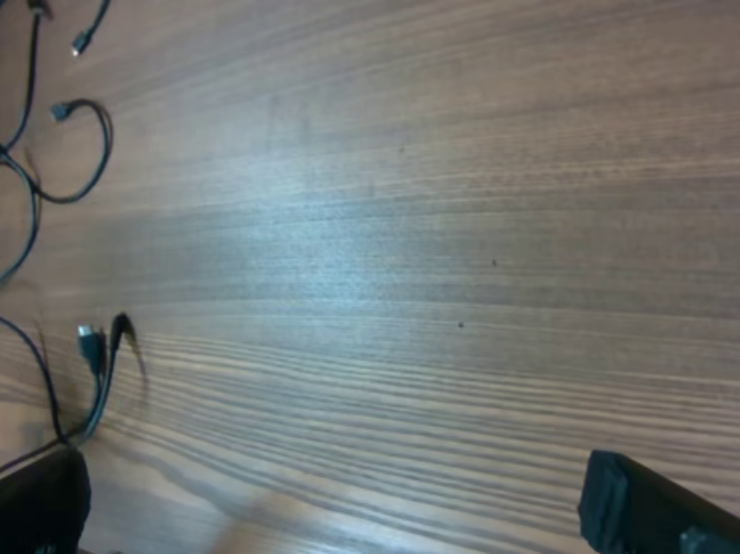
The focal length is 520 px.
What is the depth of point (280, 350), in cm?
43.1
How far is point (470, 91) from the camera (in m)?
0.38
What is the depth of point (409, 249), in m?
0.39
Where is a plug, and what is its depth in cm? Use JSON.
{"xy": [88, 337], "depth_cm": 53.2}
